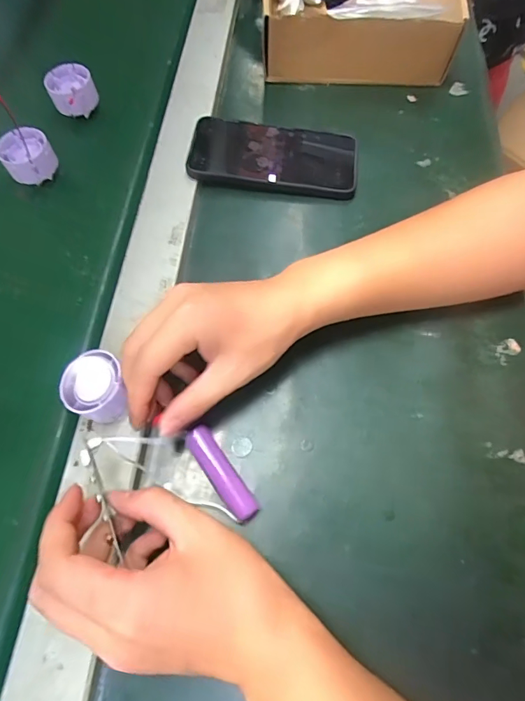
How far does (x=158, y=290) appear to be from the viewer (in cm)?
36.6

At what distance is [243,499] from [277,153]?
315 millimetres

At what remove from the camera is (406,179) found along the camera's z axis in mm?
422

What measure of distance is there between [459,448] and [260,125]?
34.7cm

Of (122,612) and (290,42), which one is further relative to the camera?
(290,42)

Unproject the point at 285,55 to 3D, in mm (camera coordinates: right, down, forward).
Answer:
(25, -315, 443)

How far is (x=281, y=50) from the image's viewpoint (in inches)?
17.26

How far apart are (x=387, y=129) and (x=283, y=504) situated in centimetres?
38.8

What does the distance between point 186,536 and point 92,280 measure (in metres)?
0.23

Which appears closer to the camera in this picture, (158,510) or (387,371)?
(158,510)

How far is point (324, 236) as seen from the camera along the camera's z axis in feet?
1.32

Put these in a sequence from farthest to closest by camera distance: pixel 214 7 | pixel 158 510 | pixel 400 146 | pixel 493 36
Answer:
1. pixel 493 36
2. pixel 214 7
3. pixel 400 146
4. pixel 158 510

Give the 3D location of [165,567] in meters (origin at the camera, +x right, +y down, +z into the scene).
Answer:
(-0.048, 0.107, 0.225)

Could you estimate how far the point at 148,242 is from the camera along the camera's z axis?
1.265 feet

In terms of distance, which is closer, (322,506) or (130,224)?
(322,506)

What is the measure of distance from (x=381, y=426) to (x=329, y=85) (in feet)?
1.25

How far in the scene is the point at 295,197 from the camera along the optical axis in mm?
409

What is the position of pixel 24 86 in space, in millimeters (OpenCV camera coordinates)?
(-444, -493, 770)

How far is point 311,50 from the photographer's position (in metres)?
0.44

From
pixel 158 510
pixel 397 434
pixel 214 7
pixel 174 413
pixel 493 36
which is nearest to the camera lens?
pixel 158 510

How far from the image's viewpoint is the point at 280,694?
0.743 ft

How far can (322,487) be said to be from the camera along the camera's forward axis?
31.3 centimetres

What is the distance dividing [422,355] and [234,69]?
37.6 centimetres
